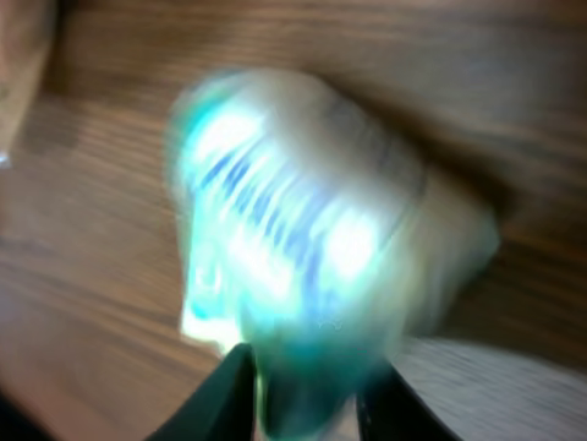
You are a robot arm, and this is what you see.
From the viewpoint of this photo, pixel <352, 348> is 0.07m away.
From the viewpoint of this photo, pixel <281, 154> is 0.07m away.
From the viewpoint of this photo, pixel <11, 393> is 0.35m away.
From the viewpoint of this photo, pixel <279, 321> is 0.07m away.
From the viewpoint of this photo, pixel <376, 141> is 0.07m away.
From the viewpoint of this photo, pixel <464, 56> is 0.07m away.
